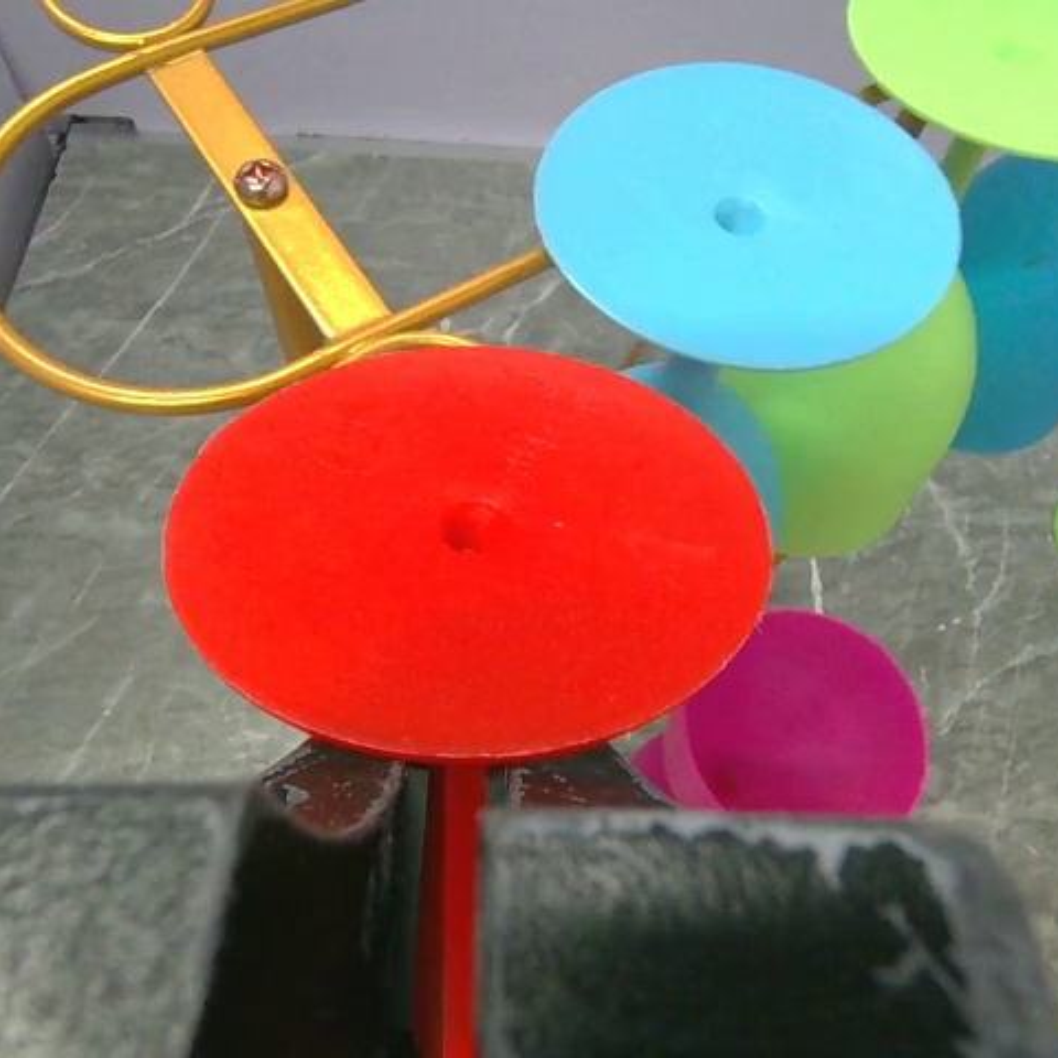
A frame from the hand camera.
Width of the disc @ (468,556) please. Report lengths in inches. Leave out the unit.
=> 2.9
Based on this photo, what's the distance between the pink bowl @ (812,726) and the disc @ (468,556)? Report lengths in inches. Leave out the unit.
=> 10.7
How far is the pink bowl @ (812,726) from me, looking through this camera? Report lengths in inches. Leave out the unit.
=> 13.3
